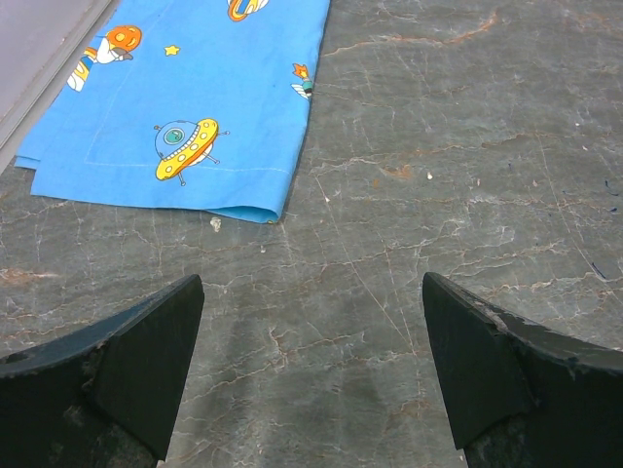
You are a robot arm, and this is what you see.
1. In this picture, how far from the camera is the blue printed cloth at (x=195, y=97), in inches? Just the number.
10.7
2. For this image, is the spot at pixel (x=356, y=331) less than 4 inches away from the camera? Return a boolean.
False
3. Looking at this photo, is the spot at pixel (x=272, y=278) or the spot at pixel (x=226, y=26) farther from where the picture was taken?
spot at pixel (x=226, y=26)
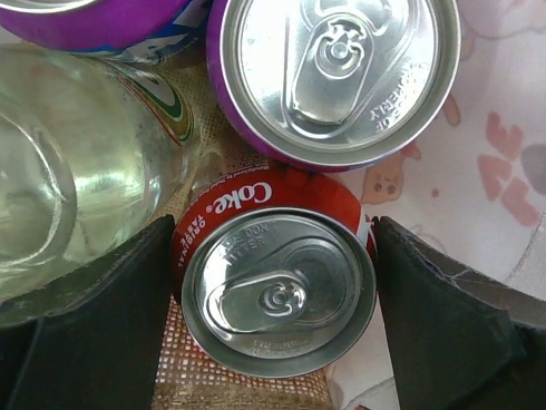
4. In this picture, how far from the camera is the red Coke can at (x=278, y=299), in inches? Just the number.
4.5
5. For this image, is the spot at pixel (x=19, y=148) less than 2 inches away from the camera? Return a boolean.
False
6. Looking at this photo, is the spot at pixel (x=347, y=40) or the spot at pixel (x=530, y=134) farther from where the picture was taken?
spot at pixel (x=530, y=134)
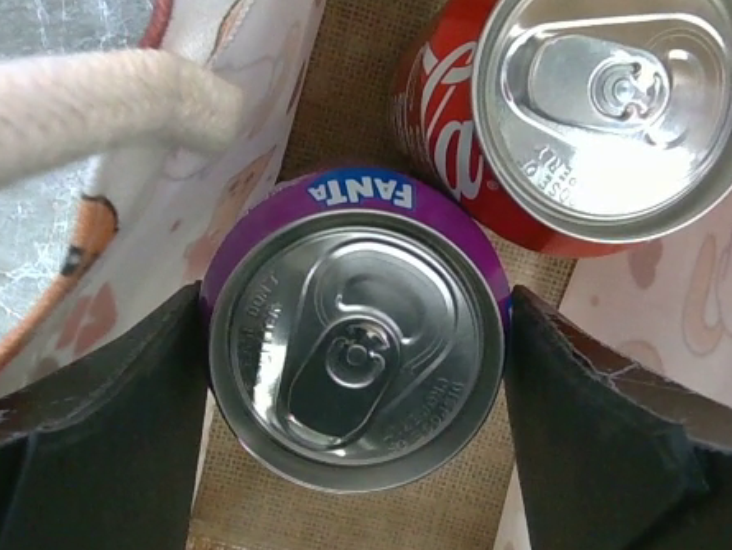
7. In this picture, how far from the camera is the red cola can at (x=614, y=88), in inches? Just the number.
4.3
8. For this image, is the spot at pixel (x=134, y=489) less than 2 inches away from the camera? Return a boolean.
False
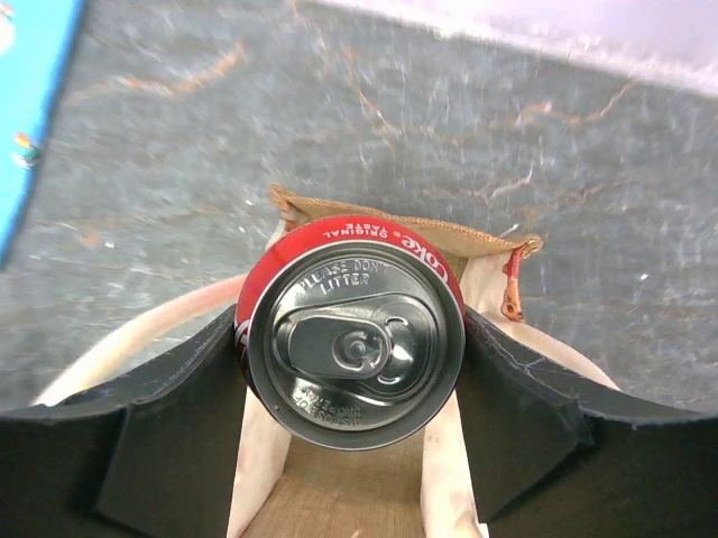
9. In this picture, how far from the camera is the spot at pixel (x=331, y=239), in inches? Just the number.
4.6
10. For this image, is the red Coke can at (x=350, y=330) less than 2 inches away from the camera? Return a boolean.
False
